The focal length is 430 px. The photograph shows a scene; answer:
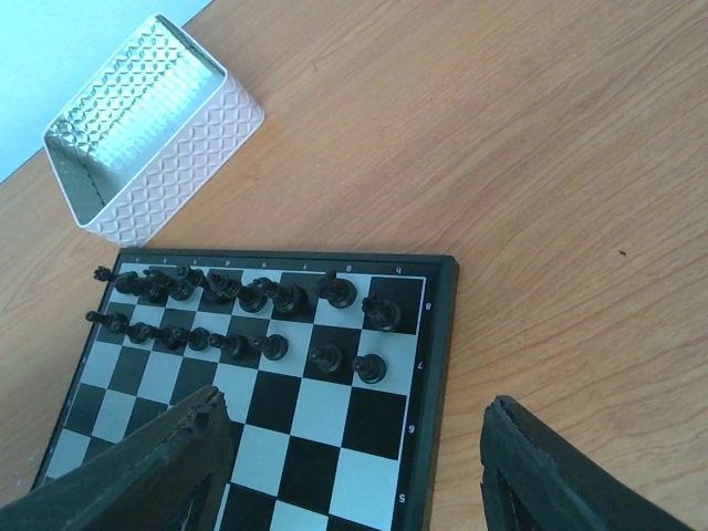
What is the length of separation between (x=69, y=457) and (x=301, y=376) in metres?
0.19

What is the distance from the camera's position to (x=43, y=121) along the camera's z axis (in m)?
0.54

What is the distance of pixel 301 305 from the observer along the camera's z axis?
0.27 metres

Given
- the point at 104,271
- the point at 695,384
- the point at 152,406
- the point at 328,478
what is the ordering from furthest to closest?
the point at 104,271 → the point at 152,406 → the point at 328,478 → the point at 695,384

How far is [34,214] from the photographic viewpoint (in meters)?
0.47

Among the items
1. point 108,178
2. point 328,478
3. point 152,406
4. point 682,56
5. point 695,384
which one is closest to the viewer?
point 695,384

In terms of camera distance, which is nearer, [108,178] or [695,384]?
[695,384]

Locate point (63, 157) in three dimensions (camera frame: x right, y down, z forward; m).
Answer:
(-0.283, -0.103, 0.418)

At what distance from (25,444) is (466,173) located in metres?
0.40

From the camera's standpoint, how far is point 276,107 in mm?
368

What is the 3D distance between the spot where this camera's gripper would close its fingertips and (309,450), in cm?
15.3

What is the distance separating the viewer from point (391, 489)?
20.8cm

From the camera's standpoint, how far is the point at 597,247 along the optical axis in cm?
22.4

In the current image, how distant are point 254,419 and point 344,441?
5.8 centimetres

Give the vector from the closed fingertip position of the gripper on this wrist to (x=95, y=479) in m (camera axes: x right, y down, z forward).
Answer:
(-0.035, -0.005, -0.041)

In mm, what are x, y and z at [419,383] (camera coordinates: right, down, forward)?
(34, 61, 221)

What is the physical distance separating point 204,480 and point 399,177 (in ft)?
0.78

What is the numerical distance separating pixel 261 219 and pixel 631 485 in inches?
10.63

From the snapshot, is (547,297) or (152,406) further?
(152,406)

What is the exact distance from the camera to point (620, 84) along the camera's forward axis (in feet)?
0.82

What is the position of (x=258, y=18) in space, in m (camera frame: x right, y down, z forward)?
(-0.095, -0.245, 0.429)

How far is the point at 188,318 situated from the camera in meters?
0.30

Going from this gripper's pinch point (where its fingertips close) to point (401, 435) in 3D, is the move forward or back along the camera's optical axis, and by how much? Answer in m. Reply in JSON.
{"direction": "forward", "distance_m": 0.119}

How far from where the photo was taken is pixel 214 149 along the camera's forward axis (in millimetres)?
354

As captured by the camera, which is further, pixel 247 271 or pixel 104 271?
pixel 104 271

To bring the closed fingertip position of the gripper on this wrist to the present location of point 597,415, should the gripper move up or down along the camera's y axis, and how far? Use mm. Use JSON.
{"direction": "down", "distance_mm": 38}

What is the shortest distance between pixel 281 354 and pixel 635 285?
0.19 metres
